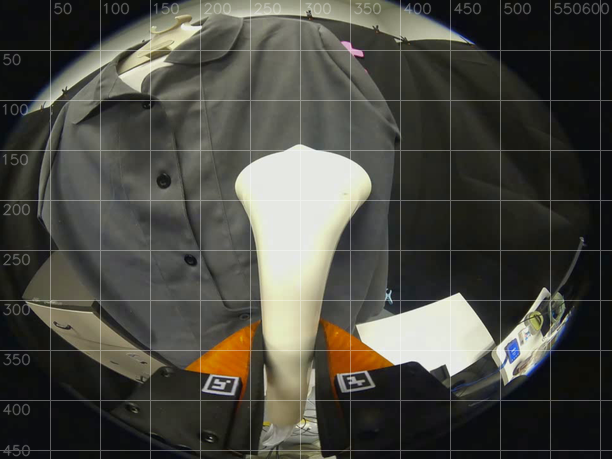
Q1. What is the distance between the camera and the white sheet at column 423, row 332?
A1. Around 63.2 centimetres

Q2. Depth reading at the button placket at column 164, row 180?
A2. Around 14.8 centimetres

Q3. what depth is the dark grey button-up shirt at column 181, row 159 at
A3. Around 14.7 centimetres

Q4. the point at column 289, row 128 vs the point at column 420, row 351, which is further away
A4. The point at column 420, row 351

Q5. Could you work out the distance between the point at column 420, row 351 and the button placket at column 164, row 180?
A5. Around 91.9 centimetres

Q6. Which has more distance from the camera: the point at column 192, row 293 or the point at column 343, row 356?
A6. The point at column 192, row 293

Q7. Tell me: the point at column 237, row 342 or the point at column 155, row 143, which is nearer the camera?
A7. The point at column 237, row 342

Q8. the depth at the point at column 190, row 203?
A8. Around 16.4 centimetres

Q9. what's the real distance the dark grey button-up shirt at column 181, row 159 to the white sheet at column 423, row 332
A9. Around 95.0 centimetres

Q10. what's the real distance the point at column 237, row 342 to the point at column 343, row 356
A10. Around 6.0 centimetres

